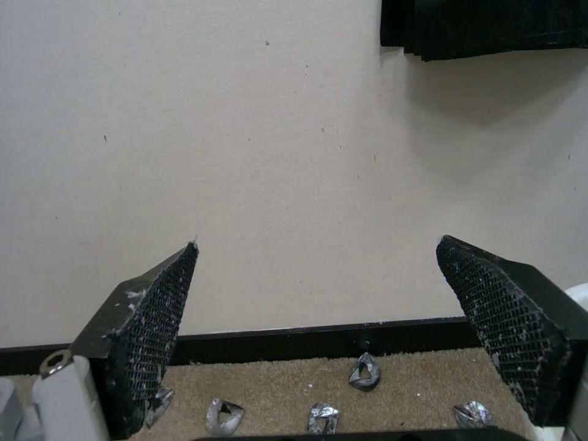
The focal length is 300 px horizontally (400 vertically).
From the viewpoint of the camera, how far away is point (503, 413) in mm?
471

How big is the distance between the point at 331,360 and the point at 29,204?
1.866ft

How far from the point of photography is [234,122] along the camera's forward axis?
435 millimetres

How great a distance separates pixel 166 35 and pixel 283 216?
0.253 meters

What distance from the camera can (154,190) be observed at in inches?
18.81

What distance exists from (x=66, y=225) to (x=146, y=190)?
0.161 metres

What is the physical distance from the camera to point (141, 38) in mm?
400

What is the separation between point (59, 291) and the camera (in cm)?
55.9

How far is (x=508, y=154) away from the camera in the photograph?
43.9cm

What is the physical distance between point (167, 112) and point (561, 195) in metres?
0.605

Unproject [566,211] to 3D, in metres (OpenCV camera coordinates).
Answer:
(0.430, -0.013, 0.467)

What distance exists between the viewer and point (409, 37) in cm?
36.9

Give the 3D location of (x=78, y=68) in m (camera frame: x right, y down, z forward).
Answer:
(-0.302, -0.163, 0.416)

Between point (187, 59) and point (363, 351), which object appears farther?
point (363, 351)

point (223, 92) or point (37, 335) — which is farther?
point (37, 335)

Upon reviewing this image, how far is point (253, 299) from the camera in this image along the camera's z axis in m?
0.548

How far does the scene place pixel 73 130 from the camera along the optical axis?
1.469ft

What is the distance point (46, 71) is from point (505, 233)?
721 millimetres

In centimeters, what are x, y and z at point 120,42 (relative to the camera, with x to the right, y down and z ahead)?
(-23.5, -18.4, 40.2)

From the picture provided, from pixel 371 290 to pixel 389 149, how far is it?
195 millimetres
